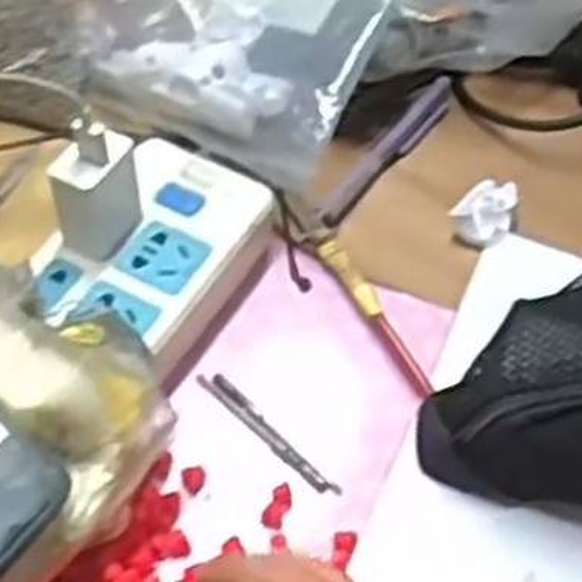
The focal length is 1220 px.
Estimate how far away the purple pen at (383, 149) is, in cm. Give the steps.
Edge pixels: (451, 83), (320, 223)
True size across the view ≈ 10.2 cm
Size in the image = √((451 − 320)² + (223 − 83)²) = 192 px
Depth = focal length × true size ÷ size in the image = 1220 × 10.2 ÷ 192 = 64.8 cm
